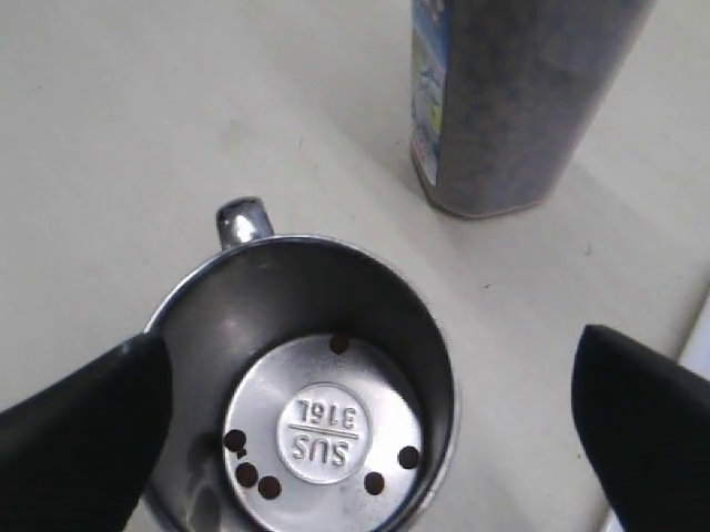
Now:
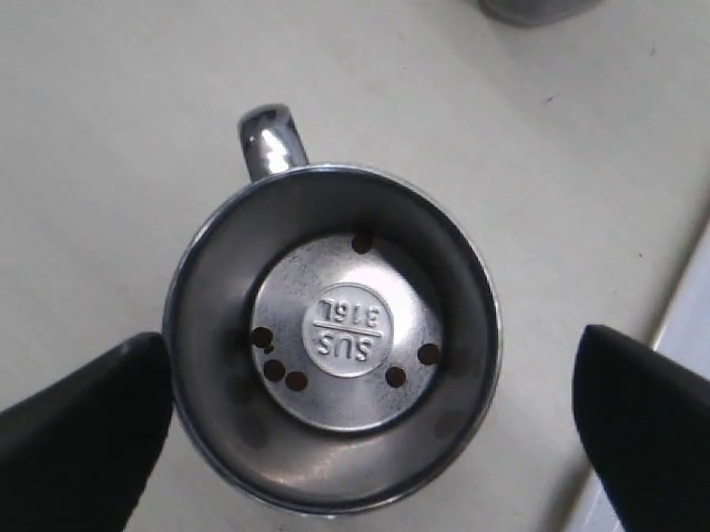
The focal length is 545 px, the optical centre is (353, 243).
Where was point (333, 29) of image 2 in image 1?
[294, 207]
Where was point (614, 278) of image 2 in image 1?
[549, 480]
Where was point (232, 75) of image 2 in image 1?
[195, 238]
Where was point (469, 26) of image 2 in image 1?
[417, 215]
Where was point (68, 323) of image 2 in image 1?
out of view
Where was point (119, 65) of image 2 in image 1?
[97, 221]
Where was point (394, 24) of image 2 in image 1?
[349, 208]
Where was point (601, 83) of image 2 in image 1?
[538, 277]
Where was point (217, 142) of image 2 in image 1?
[167, 296]
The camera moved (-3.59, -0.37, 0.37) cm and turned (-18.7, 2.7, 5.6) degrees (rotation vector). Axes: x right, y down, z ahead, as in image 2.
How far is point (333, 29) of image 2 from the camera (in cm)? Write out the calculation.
Match in image 1: (294, 207)
Lens distortion: small
Corrected for the turn = (294, 207) rotated by (18.7, -2.7, -5.6) degrees = (249, 25)
Shift in x = 249 - 333 = -84 px
Pixels from centre = 249 - 353 = -104 px
Depth = (focal length * move right - pixels from centre * move ahead) / shift = (545 * (-3.59) - (-104) * 0.37) / (-84) = (-1956.55 - (-38.48)) / (-84) = -1918.07 / (-84) = 22.8 cm
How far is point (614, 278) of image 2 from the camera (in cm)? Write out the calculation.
Match in image 1: (549, 480)
Lens distortion: small
Corrected for the turn = (549, 480) rotated by (18.7, -2.7, -5.6) degrees = (519, 270)
Shift in x = 519 - 614 = -95 px
Pixels from centre = 519 - 353 = 166 px
Depth = (focal length * move right - pixels from centre * move ahead) / shift = (545 * (-3.59) - 166 * 0.37) / (-95) = (-1956.55 - 61.42) / (-95) = -2017.97 / (-95) = 21.2 cm
